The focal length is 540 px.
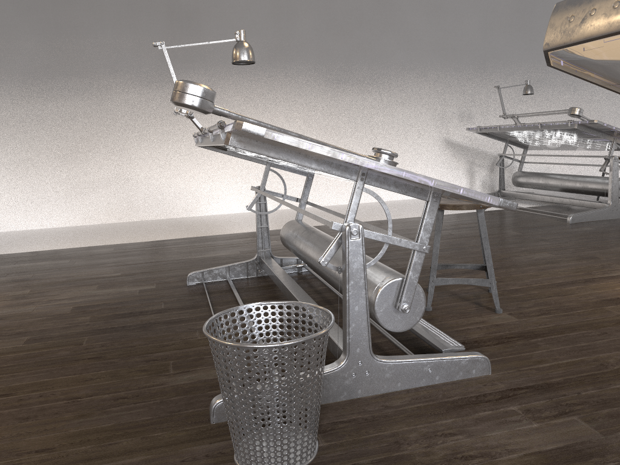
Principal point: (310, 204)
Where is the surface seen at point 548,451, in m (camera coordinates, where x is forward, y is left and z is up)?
(1.43, -0.64, -0.66)

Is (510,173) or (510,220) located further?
(510,173)

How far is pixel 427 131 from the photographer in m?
7.25

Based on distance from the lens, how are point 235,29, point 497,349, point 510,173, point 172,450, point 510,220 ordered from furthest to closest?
point 510,173 → point 235,29 → point 510,220 → point 497,349 → point 172,450

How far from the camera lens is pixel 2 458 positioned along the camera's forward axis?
152 centimetres

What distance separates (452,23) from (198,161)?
3.84 metres

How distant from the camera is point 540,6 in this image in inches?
296

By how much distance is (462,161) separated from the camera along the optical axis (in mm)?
7434

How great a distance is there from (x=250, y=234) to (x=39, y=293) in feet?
6.91

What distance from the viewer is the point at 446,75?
7237 millimetres

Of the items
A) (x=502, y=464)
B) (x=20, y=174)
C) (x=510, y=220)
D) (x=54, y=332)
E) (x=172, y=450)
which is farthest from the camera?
(x=20, y=174)

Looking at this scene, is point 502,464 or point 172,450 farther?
point 172,450

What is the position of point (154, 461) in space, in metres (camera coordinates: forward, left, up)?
(1.47, 0.43, -0.70)

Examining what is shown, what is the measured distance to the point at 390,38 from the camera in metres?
6.97

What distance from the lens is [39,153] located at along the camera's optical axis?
603 centimetres

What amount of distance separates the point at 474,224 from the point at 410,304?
339 centimetres

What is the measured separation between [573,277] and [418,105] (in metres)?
4.44

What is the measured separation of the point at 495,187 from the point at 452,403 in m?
6.36

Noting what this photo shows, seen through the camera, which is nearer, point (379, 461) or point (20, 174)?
point (379, 461)

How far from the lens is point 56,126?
604 cm

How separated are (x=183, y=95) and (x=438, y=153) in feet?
20.5

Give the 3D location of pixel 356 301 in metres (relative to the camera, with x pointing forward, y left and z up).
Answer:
(1.73, -0.15, -0.31)

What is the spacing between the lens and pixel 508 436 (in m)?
1.50
